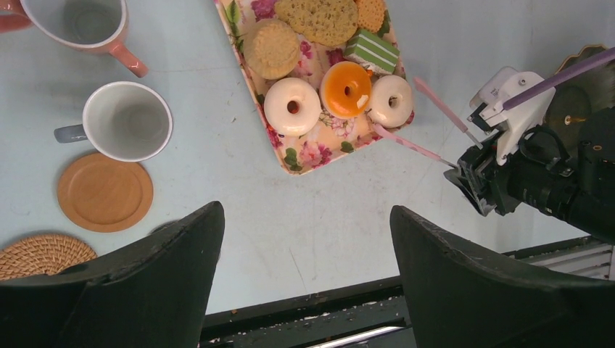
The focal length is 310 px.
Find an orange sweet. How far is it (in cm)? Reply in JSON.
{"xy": [347, 83], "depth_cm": 38.4}
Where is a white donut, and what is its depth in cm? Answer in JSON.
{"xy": [291, 90], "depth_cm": 36.2}
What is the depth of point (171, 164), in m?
0.36
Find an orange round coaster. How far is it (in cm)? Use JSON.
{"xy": [105, 188], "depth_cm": 33.6}
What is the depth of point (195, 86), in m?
0.36
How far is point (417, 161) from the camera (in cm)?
48.1
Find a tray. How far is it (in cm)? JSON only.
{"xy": [338, 135], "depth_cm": 42.7}
